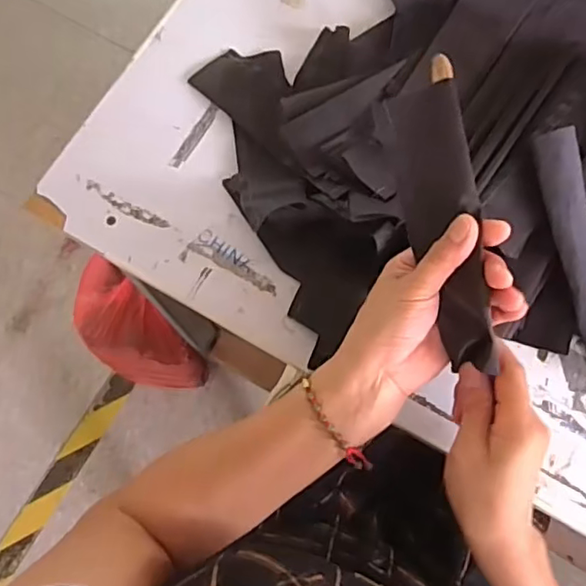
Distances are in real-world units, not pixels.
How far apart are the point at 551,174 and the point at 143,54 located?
1.221 ft

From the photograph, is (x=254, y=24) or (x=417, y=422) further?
(x=254, y=24)

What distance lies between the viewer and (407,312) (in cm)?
37.6

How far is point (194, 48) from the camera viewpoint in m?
0.556

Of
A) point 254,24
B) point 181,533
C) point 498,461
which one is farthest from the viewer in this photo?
point 254,24

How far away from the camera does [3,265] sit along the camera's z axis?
51.45 inches

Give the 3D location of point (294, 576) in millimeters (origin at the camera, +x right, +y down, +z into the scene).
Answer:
(1, 155, 310)

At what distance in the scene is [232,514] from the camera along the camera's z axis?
404 mm

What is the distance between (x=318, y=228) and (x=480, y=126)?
0.158m

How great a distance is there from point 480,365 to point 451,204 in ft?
0.352

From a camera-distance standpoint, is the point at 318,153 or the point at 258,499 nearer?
the point at 258,499

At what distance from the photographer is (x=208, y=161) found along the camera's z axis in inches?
20.55

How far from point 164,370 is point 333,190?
702mm

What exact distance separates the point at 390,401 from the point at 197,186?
0.836 ft

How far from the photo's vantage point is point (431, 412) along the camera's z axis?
1.503ft

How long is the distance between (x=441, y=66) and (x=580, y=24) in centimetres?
24.5

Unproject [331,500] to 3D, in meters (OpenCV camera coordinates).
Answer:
(0.038, 0.206, 0.566)

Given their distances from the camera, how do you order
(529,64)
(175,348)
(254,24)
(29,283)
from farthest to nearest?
1. (29,283)
2. (175,348)
3. (254,24)
4. (529,64)

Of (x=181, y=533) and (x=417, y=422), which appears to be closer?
(x=181, y=533)

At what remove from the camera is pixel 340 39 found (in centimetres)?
53.9

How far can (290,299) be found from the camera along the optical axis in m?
0.486

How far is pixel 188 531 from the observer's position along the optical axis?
398mm

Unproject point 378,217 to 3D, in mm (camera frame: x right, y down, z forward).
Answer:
(65, -57, 444)
